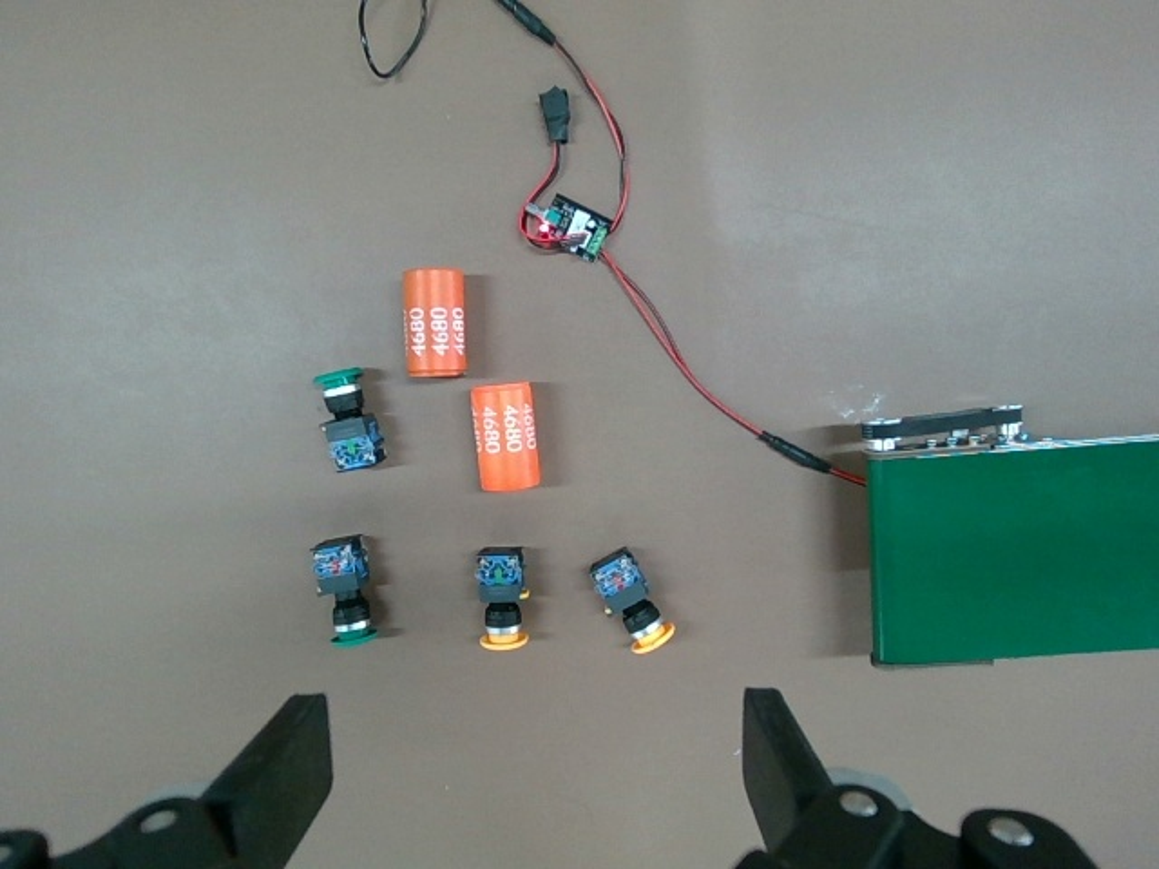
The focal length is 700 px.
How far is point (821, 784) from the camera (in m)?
0.115
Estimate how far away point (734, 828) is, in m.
0.596
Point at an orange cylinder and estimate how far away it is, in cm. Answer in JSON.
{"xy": [431, 290], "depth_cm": 51.7}
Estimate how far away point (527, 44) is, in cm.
52.9
